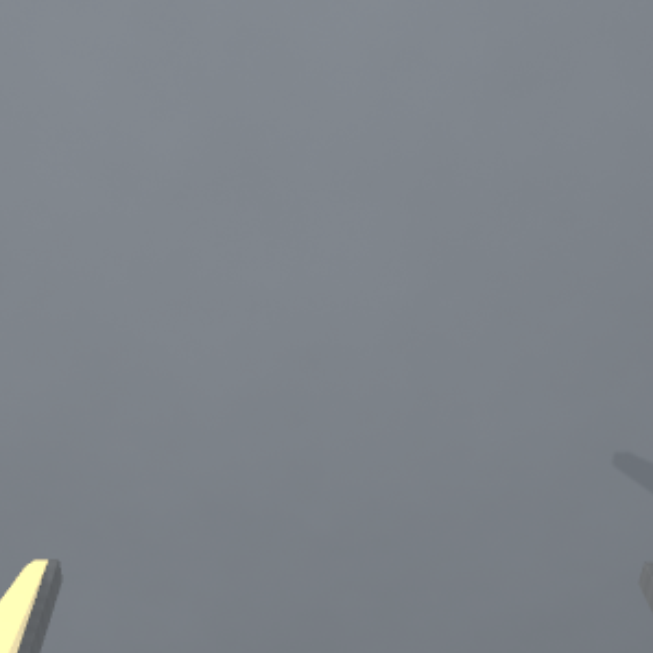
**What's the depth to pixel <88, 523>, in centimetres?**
approximately 28.2 centimetres

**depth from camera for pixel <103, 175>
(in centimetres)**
approximately 22.7 centimetres

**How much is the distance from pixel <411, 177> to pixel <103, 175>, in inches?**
approximately 3.2 inches

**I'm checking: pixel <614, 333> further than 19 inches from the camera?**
nope

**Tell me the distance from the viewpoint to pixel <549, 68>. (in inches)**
approximately 8.6 inches

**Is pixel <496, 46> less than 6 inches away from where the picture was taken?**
nope

